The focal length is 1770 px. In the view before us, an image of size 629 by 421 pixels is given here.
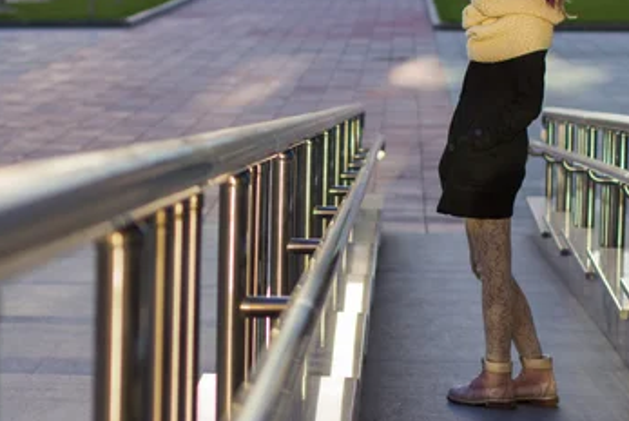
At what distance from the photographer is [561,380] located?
7121 mm

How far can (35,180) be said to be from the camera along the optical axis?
1410 millimetres

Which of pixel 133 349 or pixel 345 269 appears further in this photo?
pixel 345 269

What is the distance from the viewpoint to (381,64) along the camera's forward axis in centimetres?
2402

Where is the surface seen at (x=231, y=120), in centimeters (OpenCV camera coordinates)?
(-83, -89, 1771)

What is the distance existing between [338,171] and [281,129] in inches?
139

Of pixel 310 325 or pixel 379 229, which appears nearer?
pixel 310 325

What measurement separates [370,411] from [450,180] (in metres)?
1.00

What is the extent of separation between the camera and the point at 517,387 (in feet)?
20.7

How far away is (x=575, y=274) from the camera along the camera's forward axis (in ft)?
30.2

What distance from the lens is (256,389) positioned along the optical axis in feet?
7.15

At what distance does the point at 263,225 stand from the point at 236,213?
2.09 ft

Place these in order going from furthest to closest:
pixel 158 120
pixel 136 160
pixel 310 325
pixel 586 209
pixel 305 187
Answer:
1. pixel 158 120
2. pixel 586 209
3. pixel 305 187
4. pixel 310 325
5. pixel 136 160

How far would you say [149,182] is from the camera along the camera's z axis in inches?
73.6

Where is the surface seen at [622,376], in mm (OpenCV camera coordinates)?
(1242, 669, 7139)

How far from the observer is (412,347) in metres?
7.88

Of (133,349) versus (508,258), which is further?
(508,258)

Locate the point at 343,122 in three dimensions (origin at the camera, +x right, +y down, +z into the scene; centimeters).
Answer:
(12, -37, 748)

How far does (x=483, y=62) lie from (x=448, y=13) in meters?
28.1

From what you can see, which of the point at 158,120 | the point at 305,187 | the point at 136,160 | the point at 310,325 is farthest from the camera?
the point at 158,120

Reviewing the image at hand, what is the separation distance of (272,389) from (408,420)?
4.10 m

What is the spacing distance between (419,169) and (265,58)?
1080cm

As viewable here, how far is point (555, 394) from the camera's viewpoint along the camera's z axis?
638cm
